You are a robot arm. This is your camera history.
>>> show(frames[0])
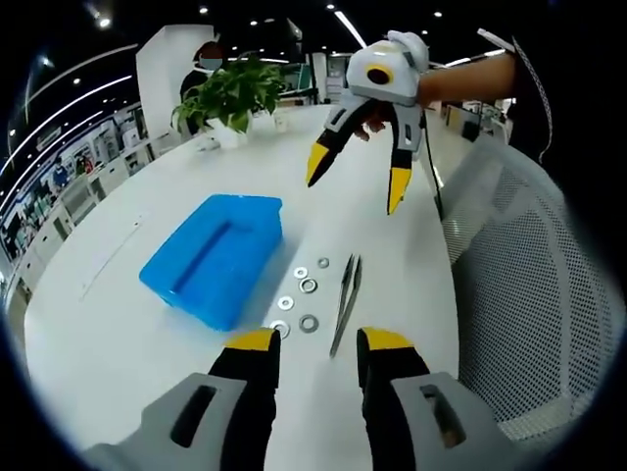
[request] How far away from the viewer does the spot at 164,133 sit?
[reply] 81.4 inches.
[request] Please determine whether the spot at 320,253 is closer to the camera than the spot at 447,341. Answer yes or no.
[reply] No.
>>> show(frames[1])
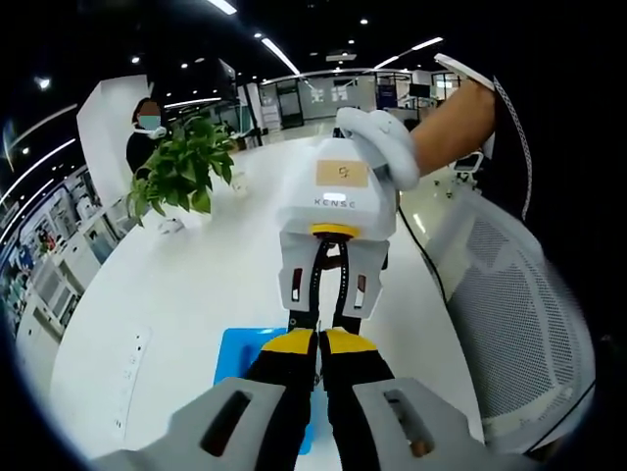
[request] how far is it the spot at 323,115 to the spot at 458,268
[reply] 253.9 inches.
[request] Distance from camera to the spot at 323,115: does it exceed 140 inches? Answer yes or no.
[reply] Yes.
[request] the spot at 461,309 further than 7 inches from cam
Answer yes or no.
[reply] Yes.
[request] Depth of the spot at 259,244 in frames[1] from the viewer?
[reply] 19.3 inches.
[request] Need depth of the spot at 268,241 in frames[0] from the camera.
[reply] 9.4 inches.
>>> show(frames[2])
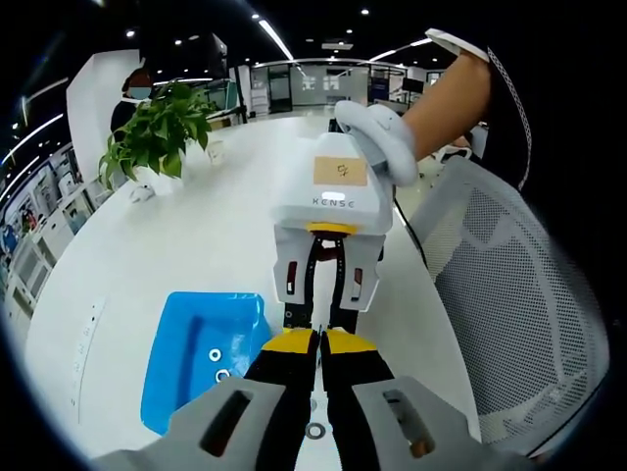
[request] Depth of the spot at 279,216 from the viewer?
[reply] 4.1 inches.
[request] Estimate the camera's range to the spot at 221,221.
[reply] 15.3 inches.
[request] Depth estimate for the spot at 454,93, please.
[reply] 6.4 inches.
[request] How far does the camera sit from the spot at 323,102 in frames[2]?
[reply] 207.4 inches.
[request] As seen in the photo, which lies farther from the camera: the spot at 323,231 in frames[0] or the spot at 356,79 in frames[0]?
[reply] The spot at 323,231 in frames[0].
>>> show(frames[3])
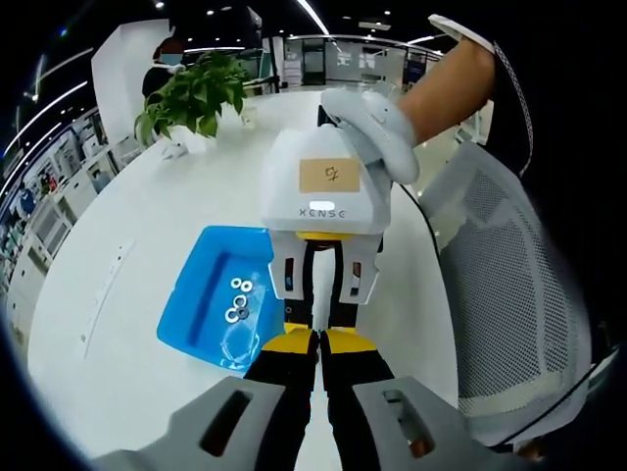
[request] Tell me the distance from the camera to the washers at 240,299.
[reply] 9.4 inches.
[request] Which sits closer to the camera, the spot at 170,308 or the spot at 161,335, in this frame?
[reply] The spot at 161,335.
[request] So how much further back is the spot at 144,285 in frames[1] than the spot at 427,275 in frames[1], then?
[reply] 2.9 inches.
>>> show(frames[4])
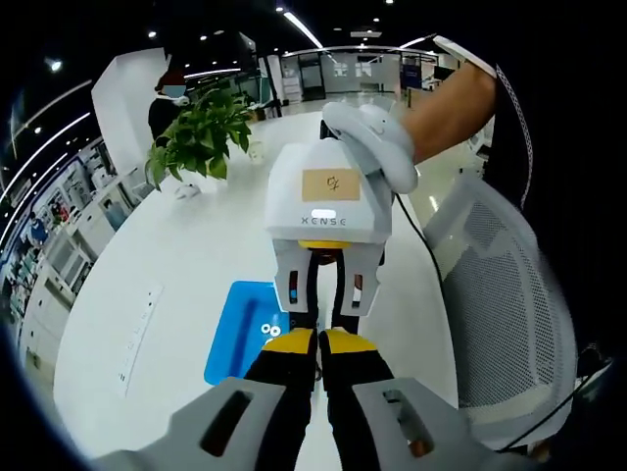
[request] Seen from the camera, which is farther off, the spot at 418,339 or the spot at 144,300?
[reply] The spot at 144,300.
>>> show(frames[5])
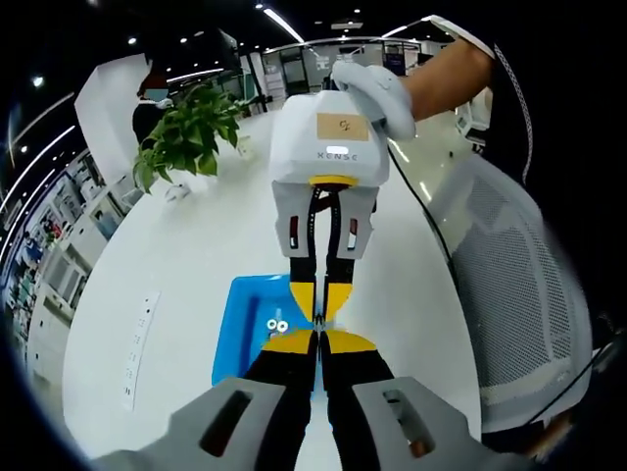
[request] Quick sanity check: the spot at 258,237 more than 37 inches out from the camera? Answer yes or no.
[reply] No.
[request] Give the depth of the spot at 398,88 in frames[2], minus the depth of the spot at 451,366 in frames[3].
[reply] 157.3 inches.
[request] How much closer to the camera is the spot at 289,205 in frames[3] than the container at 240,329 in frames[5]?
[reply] 7.1 inches.
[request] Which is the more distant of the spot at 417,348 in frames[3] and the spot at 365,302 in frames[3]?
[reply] The spot at 417,348 in frames[3].
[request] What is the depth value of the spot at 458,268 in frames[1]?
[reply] 12.9 inches.
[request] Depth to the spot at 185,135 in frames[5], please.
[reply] 16.4 inches.
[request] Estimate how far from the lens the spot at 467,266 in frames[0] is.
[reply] 10.0 inches.
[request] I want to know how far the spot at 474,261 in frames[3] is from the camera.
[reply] 10.0 inches.
